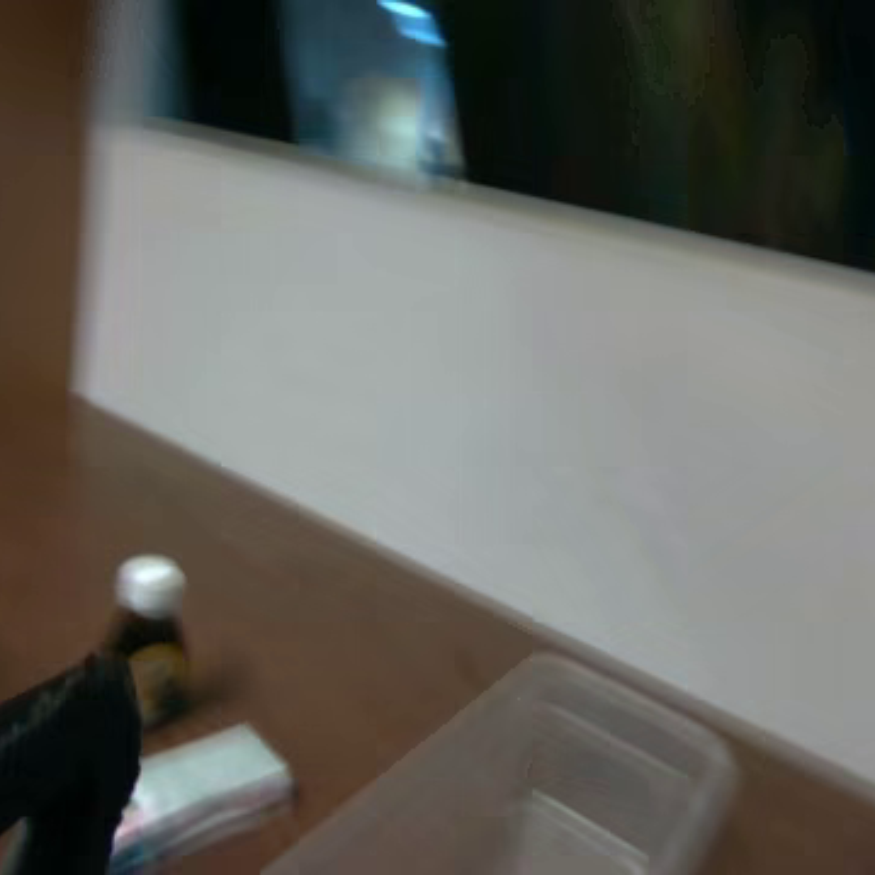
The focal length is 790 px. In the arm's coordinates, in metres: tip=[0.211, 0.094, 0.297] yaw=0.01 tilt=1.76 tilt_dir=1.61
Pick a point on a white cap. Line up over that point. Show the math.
White cap: at (151, 584)
Going straight down, the gripper lands: below the picture
Gap right in the picture ≈ -0.200 m
Gap up in the picture ≈ 0.348 m
Picture right, in the arm's axes = (cos(yaw), sin(yaw)) = (cos(0.01), sin(0.01)) = (1.000, 0.010)
Picture up, in the arm's axes = (-sin(yaw), cos(yaw)) = (-0.010, 1.000)
Move = gap right × picture right + gap up × picture up = -0.200 × (1.000, 0.010) + 0.348 × (-0.010, 1.000) = (-0.203, 0.346) m
Target = tip + move = (0.211, 0.094) + (-0.203, 0.346) = (0.008, 0.440) m
Distance to move = √((-0.203)² + 0.346²) = 0.401 m
Lined up before the move (within 0.02 m)? 0.401 ≥ 0.02, so no
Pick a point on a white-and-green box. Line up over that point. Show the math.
White-and-green box: at (205, 791)
Going straight down, the gripper lands: below the picture
Gap right in the picture ≈ -0.137 m
Gap up in the picture ≈ 0.286 m
Picture right, in the arm's axes = (cos(yaw), sin(yaw)) = (cos(0.01), sin(0.01)) = (1.000, 0.010)
Picture up, in the arm's axes = (-sin(yaw), cos(yaw)) = (-0.010, 1.000)
Move = gap right × picture right + gap up × picture up = -0.137 × (1.000, 0.010) + 0.286 × (-0.010, 1.000) = (-0.140, 0.285) m
Target = tip + move = (0.211, 0.094) + (-0.140, 0.285) = (0.071, 0.379) m
Distance to move = √((-0.140)² + 0.285²) = 0.318 m
Lined up before the move (within 0.02 m)? 0.318 ≥ 0.02, so no
